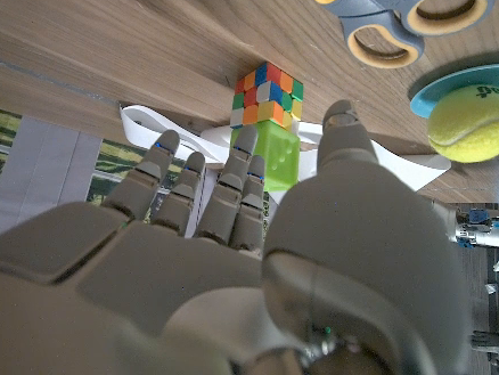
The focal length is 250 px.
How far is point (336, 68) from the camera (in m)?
0.25
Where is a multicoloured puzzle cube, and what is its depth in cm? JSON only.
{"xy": [268, 91], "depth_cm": 24.6}
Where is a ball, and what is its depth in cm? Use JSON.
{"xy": [475, 117], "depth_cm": 21.6}
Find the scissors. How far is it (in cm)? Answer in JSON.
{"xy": [367, 0], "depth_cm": 15.9}
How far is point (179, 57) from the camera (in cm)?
26.2
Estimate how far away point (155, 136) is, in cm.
42.6
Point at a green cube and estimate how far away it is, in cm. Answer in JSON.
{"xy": [278, 143], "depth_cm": 25.1}
